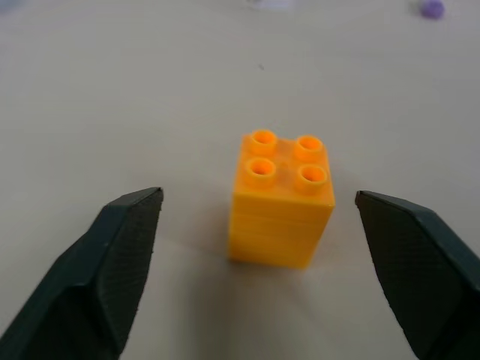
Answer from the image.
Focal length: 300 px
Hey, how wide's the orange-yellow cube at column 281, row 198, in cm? Roughly 3.5 centimetres
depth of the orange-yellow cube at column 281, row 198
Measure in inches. Roughly 3.9 inches
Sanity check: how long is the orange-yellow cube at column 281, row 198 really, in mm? Roughly 53 millimetres
